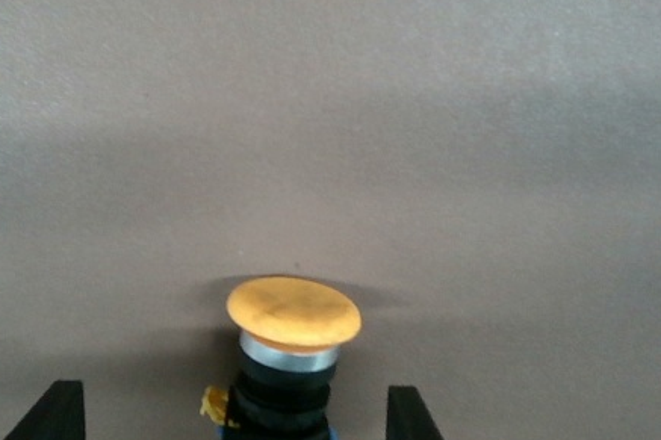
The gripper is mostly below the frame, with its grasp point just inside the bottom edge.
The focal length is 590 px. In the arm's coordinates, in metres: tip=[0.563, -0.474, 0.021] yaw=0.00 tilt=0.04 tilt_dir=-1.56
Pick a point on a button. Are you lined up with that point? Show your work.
Button: at (277, 415)
Spot straight below the gripper: (236, 419)
Error right in the image ≈ 0.012 m
Error up in the image ≈ 0.003 m
Image right, in the arm's axes = (cos(yaw), sin(yaw)) = (cos(0.00), sin(0.00)) = (1.000, 0.000)
Image up, in the arm's axes = (-sin(yaw), cos(yaw)) = (0.000, 1.000)
Move = error right * image right + error up * image up = 0.012 * (1.000, 0.000) + 0.003 * (0.000, 1.000) = (0.012, 0.003) m
Target = tip + move = (0.563, -0.474) + (0.012, 0.003) = (0.575, -0.471) m
Distance to move = sqrt(0.012^2 + 0.003^2) = 0.012 m
Lined up (within 0.02 m)? 0.012 < 0.02, so yes
